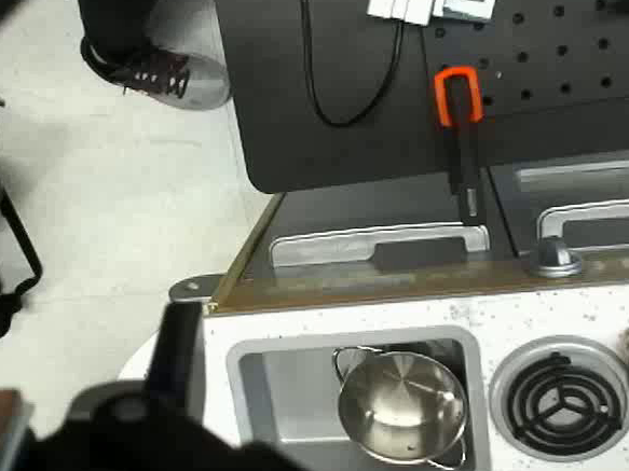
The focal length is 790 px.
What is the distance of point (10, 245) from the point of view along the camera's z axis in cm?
153.5

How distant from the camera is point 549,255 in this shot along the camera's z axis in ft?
2.606

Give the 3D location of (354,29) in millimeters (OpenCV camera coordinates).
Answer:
(33, -175, 673)

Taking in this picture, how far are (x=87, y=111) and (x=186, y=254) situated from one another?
1.046 ft

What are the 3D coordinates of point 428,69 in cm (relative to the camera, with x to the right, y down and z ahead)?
(9.6, -14.1, 67.3)

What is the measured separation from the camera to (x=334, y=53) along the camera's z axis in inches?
26.84

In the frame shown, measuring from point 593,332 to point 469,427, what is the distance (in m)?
0.156

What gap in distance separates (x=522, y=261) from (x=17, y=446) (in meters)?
0.758

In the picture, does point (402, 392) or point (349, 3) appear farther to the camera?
point (402, 392)

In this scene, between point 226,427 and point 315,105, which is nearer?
point 315,105

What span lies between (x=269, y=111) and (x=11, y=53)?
90.8 cm

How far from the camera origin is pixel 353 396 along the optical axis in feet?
2.735

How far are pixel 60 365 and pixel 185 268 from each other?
0.352 meters

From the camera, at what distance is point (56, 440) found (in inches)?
4.23

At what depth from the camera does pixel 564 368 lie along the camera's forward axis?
2.473ft

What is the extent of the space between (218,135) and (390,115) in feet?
2.472

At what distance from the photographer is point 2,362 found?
1.618 meters

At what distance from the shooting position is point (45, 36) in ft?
4.607

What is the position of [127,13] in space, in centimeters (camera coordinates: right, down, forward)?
(-28.8, -34.3, 121.1)

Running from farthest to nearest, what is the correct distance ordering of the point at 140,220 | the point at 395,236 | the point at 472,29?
the point at 140,220 → the point at 395,236 → the point at 472,29

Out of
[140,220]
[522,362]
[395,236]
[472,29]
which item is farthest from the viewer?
[140,220]

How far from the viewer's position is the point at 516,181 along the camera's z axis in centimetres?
100.2

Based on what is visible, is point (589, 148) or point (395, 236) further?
point (395, 236)
